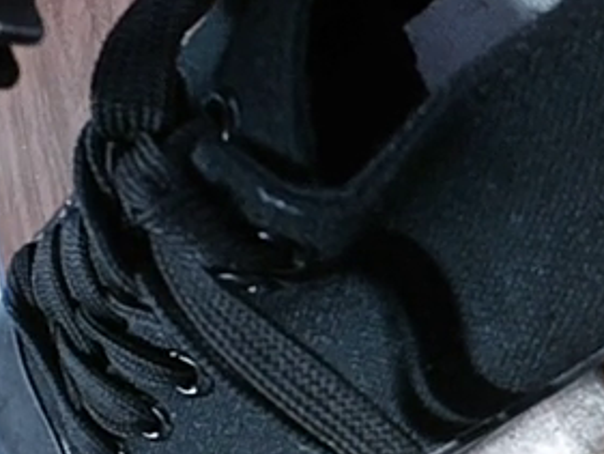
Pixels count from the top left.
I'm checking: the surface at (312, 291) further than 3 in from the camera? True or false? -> True
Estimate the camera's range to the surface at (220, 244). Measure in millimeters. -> 85
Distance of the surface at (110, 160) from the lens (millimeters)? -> 90
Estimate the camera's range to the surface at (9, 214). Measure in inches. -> 10.7
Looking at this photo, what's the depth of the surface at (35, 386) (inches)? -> 6.2
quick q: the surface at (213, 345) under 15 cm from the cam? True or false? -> True
